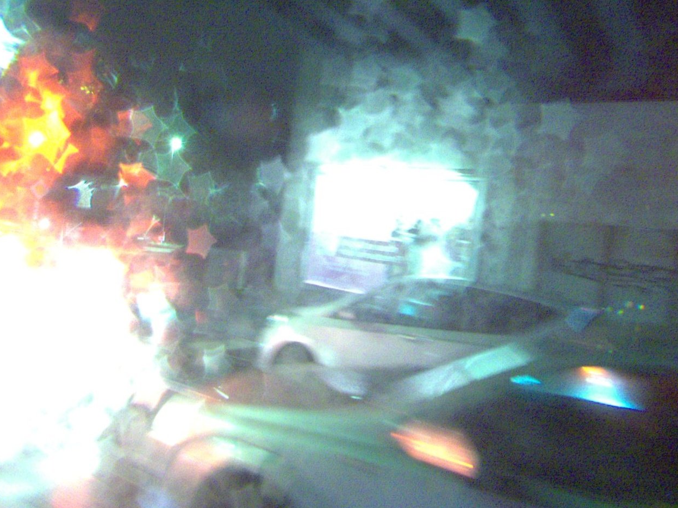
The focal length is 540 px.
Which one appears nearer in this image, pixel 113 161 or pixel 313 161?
pixel 313 161

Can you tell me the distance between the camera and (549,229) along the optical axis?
10538 millimetres

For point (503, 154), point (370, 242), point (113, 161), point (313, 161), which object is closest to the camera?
point (503, 154)

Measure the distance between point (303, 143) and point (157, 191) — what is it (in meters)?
58.8

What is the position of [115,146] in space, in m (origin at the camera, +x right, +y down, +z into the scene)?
(-25.43, -11.79, 58.78)

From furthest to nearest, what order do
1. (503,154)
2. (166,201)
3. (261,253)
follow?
(166,201) > (261,253) > (503,154)

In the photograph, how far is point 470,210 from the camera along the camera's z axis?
11.1m

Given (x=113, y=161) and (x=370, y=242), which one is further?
(x=113, y=161)

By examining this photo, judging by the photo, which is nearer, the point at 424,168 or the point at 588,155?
the point at 588,155

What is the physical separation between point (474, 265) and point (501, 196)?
1.41 metres

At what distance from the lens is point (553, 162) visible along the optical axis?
1058 centimetres

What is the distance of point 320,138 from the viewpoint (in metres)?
12.7

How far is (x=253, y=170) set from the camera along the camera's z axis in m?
32.6

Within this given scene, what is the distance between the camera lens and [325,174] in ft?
40.7

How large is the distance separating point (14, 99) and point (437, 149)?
5955 centimetres

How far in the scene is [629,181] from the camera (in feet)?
33.0

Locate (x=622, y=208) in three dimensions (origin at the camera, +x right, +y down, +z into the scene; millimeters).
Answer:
(4968, -770, 10079)

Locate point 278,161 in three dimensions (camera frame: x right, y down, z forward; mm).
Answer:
(-4451, -6465, 38461)

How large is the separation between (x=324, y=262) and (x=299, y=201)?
1605 mm

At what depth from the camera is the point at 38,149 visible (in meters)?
13.4

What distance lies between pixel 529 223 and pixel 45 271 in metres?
8.91

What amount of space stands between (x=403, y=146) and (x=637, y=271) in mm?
4929

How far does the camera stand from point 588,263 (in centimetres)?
1023
